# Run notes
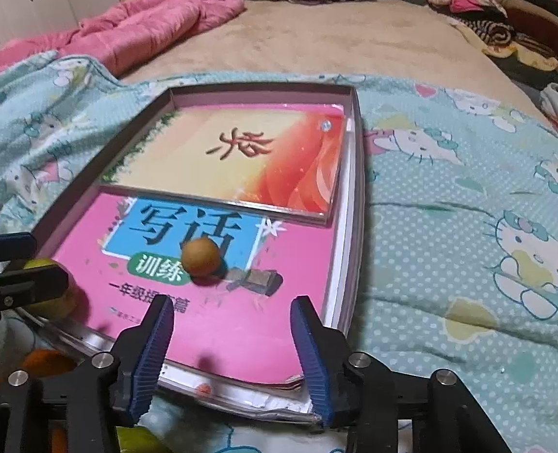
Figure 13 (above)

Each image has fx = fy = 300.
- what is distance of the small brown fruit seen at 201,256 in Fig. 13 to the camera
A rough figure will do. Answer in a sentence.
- It's 16cm away.
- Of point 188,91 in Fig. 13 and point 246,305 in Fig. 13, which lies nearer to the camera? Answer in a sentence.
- That would be point 246,305 in Fig. 13.
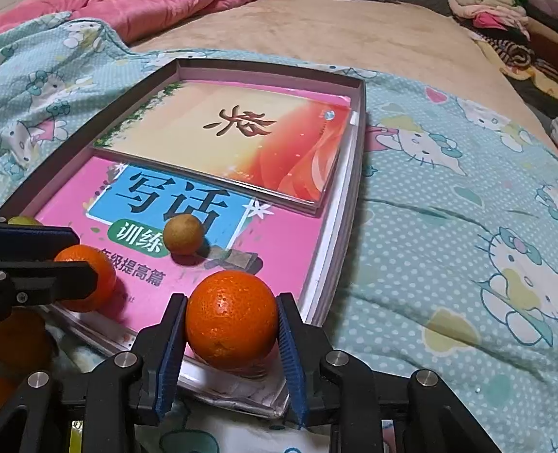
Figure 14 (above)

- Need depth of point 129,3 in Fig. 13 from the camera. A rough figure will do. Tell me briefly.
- Roughly 97cm from the viewpoint.
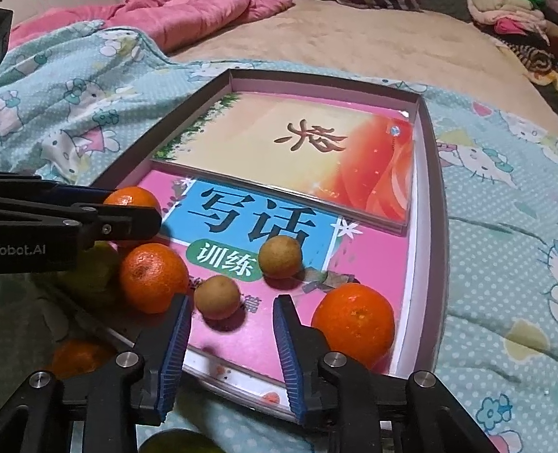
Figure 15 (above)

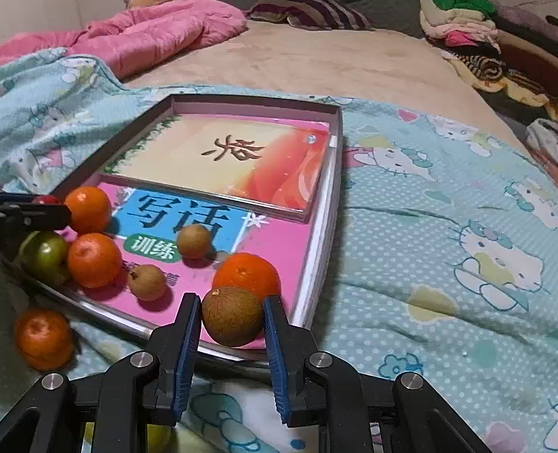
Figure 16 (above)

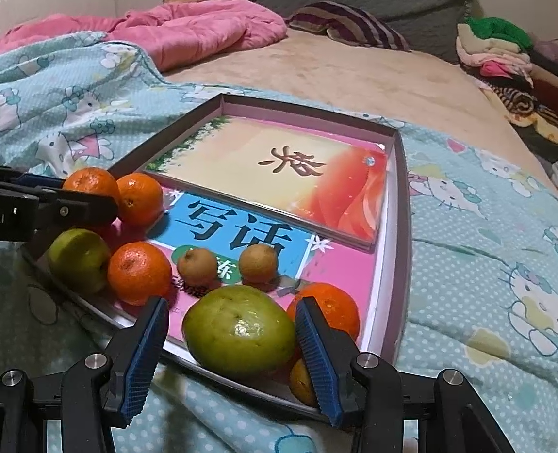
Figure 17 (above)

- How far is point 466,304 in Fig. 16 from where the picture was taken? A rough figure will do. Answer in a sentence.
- The camera is 16cm from point 466,304 in Fig. 16.
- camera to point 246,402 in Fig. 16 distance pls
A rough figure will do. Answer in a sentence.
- Its depth is about 12cm.
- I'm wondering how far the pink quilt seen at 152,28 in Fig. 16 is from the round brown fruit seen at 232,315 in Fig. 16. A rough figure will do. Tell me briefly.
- Around 92cm.
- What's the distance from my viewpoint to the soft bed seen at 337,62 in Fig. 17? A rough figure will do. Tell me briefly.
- Maybe 73cm.
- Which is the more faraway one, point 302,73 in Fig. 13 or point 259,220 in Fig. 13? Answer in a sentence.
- Point 302,73 in Fig. 13 is more distant.
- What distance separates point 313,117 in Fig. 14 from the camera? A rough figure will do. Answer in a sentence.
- It's roughly 26cm from the lens.
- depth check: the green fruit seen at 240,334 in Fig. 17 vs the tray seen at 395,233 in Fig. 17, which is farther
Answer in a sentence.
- The tray sits farther back.
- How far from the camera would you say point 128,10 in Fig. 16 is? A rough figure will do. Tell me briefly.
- Depth: 102cm.
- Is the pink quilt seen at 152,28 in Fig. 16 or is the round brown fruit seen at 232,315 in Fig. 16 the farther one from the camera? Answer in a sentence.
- It would be the pink quilt.
